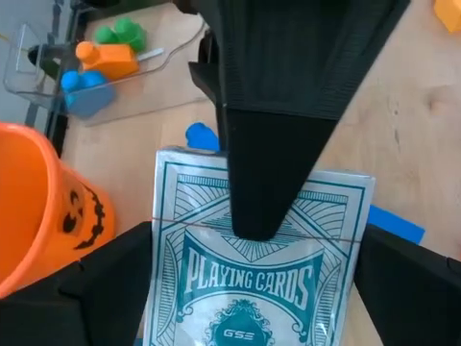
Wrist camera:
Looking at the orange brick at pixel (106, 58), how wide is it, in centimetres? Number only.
4.2
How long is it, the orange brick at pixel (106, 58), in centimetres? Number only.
7.5
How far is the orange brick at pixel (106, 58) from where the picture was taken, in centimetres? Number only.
41.5
